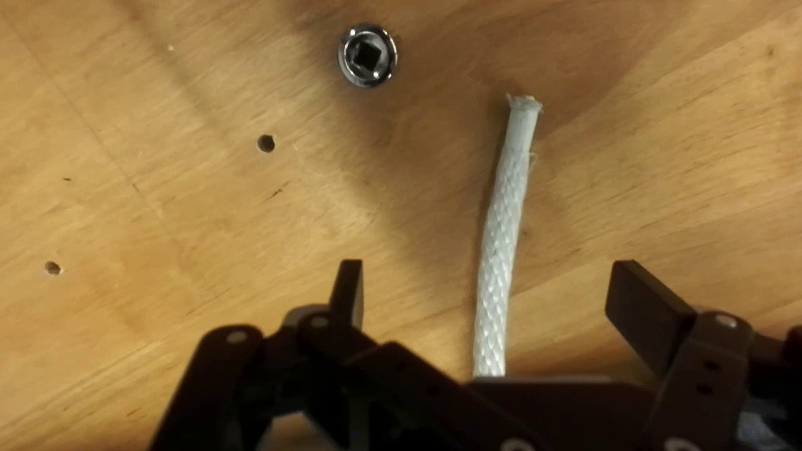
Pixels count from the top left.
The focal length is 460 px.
Do you know how wide the small metal socket is?
Around 27 mm, I'd say.

